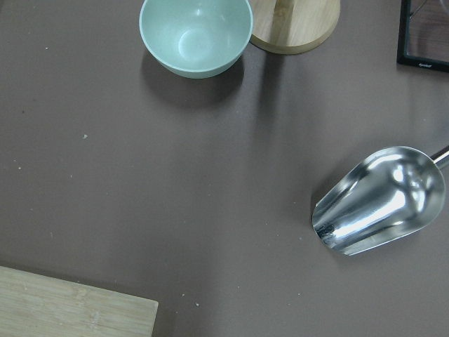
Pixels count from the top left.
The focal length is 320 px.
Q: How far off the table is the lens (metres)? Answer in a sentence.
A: The camera is 0.394 m above the table.
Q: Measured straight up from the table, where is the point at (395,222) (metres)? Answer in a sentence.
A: Relative to the table, the height of the point at (395,222) is 0.022 m.
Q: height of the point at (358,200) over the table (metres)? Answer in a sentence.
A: Relative to the table, the height of the point at (358,200) is 0.022 m.
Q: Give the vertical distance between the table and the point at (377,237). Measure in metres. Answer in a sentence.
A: Relative to the table, the height of the point at (377,237) is 0.021 m.
